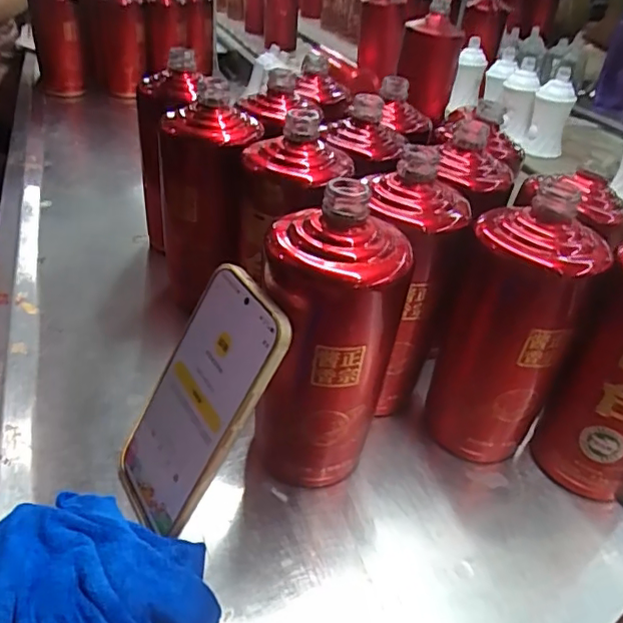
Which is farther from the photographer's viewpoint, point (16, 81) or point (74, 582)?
point (16, 81)

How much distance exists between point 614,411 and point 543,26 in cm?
131.5

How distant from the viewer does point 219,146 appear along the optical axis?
0.418 meters

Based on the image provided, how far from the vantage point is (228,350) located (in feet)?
1.037

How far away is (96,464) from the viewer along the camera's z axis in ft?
1.241

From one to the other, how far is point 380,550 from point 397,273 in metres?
0.175

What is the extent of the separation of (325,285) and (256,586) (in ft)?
0.586

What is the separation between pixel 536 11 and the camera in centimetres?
130.4

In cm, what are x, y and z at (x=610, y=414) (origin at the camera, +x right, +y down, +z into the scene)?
(18.5, 6.3, 35.0)

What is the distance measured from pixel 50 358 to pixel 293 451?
22.4 cm

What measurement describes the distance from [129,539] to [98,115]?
2.450 ft

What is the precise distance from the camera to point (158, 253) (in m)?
0.598

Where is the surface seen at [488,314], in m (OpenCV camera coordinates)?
(0.113, 0.002, 0.362)

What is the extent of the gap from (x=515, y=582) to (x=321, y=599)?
0.118 meters

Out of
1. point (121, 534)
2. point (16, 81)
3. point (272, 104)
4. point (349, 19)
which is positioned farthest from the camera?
point (349, 19)

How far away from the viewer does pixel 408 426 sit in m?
0.442

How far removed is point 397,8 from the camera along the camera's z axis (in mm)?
878

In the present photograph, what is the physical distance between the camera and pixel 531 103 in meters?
0.784

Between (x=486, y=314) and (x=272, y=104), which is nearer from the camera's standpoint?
(x=486, y=314)

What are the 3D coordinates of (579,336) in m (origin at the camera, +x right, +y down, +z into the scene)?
(0.167, 0.015, 0.353)

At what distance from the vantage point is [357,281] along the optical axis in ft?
0.944

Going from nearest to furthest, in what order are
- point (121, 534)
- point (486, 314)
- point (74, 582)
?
point (74, 582)
point (121, 534)
point (486, 314)
